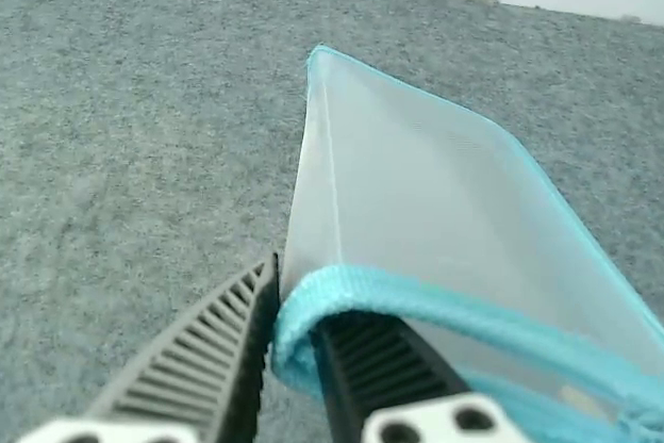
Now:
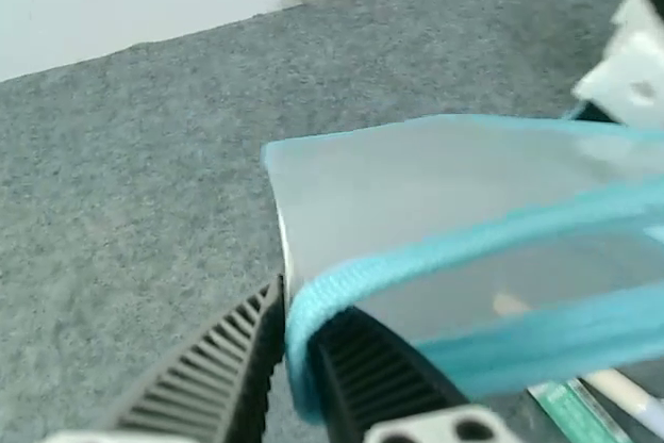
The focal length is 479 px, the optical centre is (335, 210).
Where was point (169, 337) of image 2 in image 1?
[187, 285]
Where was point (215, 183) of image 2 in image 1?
[288, 140]
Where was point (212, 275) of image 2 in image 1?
[255, 236]
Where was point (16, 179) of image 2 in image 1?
[74, 52]
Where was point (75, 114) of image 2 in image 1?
[159, 10]
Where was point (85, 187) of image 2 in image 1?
[145, 90]
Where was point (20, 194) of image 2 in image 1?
[73, 69]
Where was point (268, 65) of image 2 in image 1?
[379, 41]
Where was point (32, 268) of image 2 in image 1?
[59, 152]
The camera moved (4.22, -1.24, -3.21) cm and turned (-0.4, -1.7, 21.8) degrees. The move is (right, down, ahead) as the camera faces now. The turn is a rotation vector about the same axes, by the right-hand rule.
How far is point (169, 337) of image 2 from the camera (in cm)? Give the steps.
In image 1: (187, 285)
Lens distortion: small
Without the rotation = (187, 285) rotated by (0.4, 1.7, -21.8) degrees = (240, 328)
Parallax in x = 240 - 169 = 71 px
Pixels from centre = 240 - 335 = -95 px
Depth = (focal length * move right - pixels from centre * move ahead) / parallax = (479 * 4.22 - (-95) * (-3.21)) / 71 = (2021.38 - 304.95) / 71 = 1716.43 / 71 = 24.2 cm
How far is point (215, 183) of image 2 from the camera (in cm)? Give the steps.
In image 1: (288, 140)
Lens distortion: small
Without the rotation = (288, 140) rotated by (0.4, 1.7, -21.8) degrees = (279, 157)
Parallax in x = 279 - 215 = 64 px
Pixels from centre = 279 - 335 = -56 px
Depth = (focal length * move right - pixels from centre * move ahead) / parallax = (479 * 4.22 - (-56) * (-3.21)) / 64 = (2021.38 - 179.76) / 64 = 1841.62 / 64 = 28.8 cm
